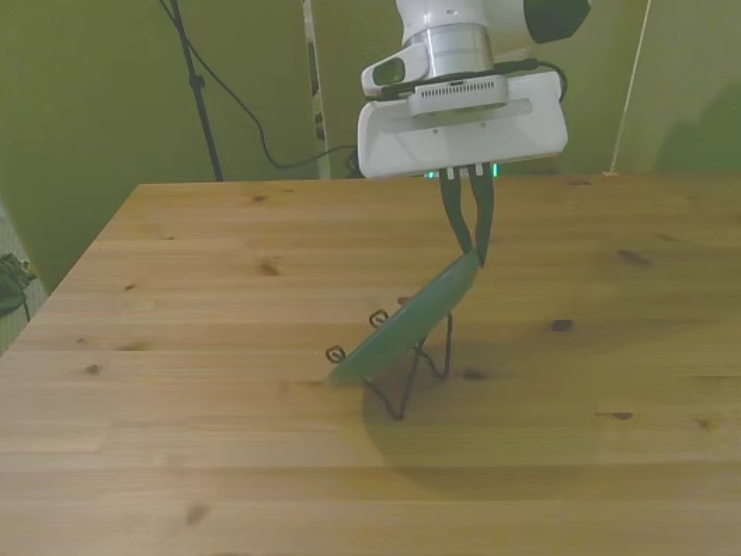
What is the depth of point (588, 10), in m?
0.555
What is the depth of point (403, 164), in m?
0.520
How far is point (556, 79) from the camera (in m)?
0.522
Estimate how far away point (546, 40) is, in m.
0.574
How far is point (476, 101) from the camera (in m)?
0.517
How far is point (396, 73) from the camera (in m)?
0.508
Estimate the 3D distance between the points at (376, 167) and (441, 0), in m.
0.164
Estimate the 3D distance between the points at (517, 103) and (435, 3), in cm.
11.9
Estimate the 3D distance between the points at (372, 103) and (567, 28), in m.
0.217
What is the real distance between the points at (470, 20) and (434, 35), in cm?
3.8
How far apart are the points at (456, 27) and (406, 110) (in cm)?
8.7
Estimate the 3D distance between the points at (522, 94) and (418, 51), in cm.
10.6
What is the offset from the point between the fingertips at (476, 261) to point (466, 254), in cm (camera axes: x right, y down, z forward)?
-1.1, -0.7, -1.0
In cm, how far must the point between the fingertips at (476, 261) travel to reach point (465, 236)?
2.9
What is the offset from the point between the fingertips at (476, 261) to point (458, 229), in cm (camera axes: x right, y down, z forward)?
-1.9, -3.1, -0.8
